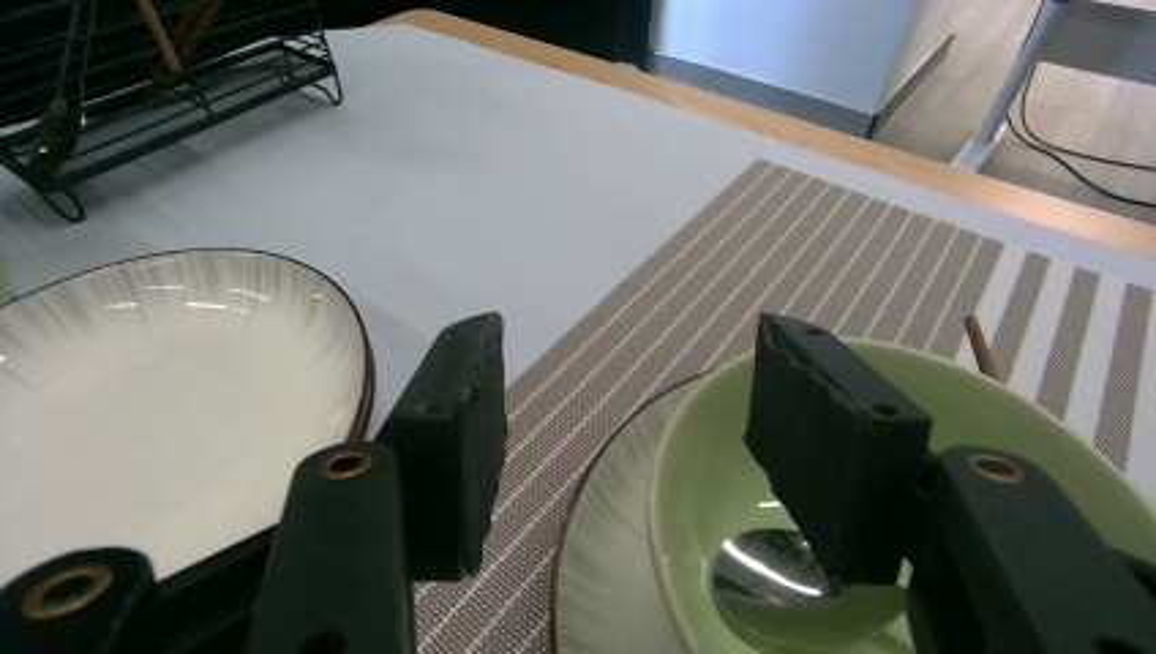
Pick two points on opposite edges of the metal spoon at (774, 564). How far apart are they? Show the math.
True span: about 2.3 cm
Opposite edges: (774, 530), (774, 603)
Apparent span = 603 - 530 = 73 px
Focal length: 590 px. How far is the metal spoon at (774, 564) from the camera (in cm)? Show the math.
Distance = focal length * true span / apparent span = 590 * 2.3 / 73 = 18.6 cm
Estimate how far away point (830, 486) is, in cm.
7.6
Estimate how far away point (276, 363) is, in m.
0.25
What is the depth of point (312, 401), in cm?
23.7
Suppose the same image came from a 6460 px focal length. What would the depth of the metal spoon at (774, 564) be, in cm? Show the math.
Distance = focal length * true span / apparent span = 6460 * 2.3 / 73 = 203.5 cm
